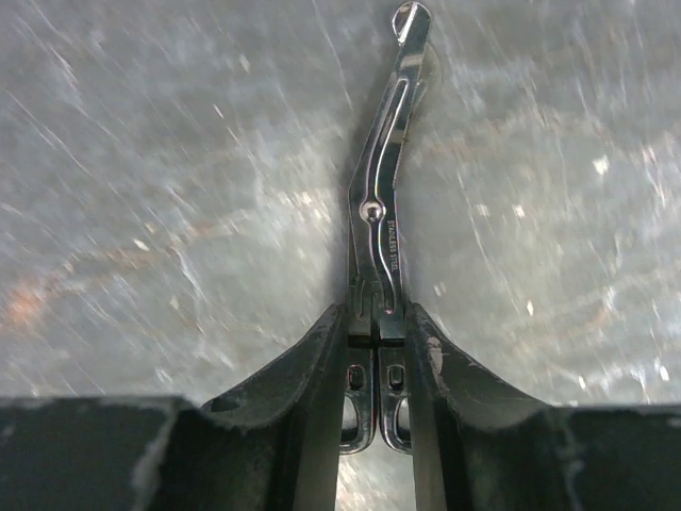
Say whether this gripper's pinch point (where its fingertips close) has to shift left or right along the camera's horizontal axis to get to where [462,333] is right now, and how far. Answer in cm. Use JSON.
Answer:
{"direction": "right", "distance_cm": 2.9}

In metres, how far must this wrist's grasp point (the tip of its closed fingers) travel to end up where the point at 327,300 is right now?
0.016

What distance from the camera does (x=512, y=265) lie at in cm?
14.0

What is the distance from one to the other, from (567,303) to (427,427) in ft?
0.280

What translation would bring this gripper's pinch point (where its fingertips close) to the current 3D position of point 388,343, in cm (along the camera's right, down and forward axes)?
(0.5, 1.0, 0.1)

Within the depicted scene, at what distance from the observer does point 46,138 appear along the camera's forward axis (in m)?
0.146

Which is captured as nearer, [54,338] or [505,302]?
[505,302]

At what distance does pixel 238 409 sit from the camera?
0.235 ft

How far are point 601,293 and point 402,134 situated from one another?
81 millimetres

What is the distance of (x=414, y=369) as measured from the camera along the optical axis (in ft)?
0.354

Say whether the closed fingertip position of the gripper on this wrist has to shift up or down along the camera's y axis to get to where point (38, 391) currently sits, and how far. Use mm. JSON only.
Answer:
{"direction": "down", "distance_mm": 32}

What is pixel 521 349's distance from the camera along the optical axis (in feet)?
0.490

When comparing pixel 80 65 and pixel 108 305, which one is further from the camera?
pixel 108 305

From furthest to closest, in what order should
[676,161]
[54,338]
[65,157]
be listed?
[54,338]
[65,157]
[676,161]

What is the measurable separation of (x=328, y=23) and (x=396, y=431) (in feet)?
0.432

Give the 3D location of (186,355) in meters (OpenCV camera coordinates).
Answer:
(-0.054, 0.035, 0.166)

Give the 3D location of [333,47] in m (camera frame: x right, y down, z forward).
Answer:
(-0.002, -0.057, 0.126)

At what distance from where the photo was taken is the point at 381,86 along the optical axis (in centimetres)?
12.8

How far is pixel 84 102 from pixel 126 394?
4.02 inches

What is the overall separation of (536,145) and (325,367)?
8.7cm

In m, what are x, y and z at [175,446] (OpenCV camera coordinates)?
(-0.012, 0.014, 0.035)

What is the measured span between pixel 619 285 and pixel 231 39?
0.137 m

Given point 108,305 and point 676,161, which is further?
point 108,305

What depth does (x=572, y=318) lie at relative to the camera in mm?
143

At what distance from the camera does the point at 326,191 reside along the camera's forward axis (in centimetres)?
14.0

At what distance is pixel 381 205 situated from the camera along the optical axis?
0.444 ft

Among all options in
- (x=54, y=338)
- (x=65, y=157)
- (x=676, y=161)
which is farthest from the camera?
(x=54, y=338)
